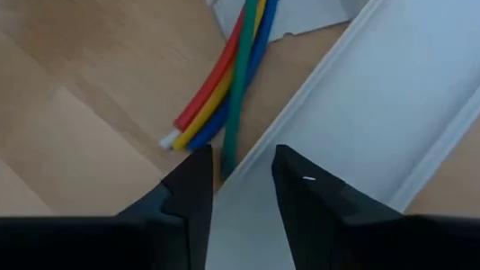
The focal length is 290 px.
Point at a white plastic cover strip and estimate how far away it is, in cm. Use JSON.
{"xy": [384, 108], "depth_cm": 9.6}
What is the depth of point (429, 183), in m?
0.092
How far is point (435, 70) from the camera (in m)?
0.096
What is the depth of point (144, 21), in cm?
10.7
